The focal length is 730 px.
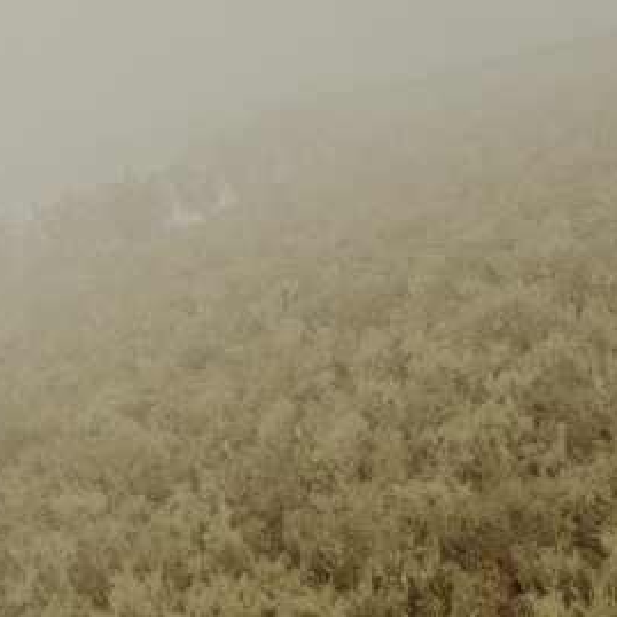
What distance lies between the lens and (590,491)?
6.04 metres

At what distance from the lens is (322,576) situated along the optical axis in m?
6.14

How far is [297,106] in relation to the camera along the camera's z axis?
30656 millimetres

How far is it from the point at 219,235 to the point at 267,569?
960 cm

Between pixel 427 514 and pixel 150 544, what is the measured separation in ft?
6.86

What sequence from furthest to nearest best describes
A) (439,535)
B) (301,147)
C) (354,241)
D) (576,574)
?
(301,147)
(354,241)
(439,535)
(576,574)

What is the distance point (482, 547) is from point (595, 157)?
402 inches

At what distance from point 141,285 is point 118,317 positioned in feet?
4.46

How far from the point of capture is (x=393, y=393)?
7441mm

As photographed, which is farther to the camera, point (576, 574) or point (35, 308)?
point (35, 308)

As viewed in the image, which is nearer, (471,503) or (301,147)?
(471,503)

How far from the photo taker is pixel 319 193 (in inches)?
695

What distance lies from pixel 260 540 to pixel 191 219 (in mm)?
16136

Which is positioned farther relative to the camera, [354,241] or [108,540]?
[354,241]

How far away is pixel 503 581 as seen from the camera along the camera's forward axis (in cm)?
574

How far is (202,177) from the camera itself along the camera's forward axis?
2009cm

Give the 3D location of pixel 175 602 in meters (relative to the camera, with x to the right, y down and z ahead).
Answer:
(-0.99, 2.01, 5.73)

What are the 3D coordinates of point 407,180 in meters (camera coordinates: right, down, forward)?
(2.26, -3.08, 17.33)

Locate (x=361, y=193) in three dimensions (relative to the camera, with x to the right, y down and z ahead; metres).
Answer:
(1.09, -2.53, 15.86)

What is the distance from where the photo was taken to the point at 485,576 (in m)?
5.81

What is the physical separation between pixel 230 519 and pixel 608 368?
3624 millimetres

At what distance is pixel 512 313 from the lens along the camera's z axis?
8.67 metres

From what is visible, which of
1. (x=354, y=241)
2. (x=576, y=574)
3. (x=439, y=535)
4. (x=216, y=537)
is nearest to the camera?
(x=576, y=574)
